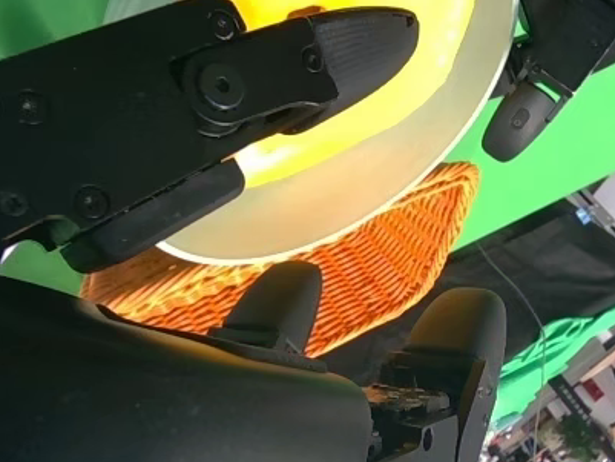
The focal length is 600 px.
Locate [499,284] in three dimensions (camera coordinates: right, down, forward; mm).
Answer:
(371, 104, 1116)

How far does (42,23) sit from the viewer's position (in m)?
0.277

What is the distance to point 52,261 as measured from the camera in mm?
384

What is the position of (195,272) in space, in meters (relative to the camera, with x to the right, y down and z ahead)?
(-0.064, 0.025, 0.354)

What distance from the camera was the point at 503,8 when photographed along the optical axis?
0.893 feet

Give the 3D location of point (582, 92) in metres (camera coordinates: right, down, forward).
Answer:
(0.279, -0.141, 0.584)

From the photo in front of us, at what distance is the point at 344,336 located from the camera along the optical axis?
0.511 meters

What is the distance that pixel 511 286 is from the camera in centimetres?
110.7

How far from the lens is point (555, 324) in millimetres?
1058

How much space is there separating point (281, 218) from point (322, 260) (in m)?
0.190

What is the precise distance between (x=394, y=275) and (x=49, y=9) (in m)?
0.353

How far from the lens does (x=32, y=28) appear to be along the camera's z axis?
0.905 ft

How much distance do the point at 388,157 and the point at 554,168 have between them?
1.443 feet

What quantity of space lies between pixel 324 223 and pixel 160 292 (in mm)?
103

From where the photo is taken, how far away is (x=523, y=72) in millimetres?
290

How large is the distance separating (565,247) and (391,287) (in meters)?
0.763

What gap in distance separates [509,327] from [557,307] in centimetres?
10.8

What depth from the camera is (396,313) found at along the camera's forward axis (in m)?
0.535
